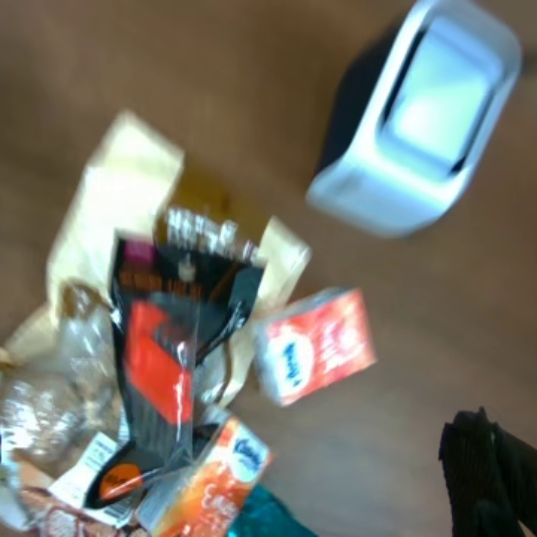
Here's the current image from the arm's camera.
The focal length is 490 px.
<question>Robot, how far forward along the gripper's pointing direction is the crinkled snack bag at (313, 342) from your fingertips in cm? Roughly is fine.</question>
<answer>18 cm</answer>
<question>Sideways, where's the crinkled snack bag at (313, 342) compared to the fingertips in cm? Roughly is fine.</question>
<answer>right 6 cm</answer>
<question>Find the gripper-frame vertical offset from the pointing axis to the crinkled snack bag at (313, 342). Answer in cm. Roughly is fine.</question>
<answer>down 10 cm</answer>
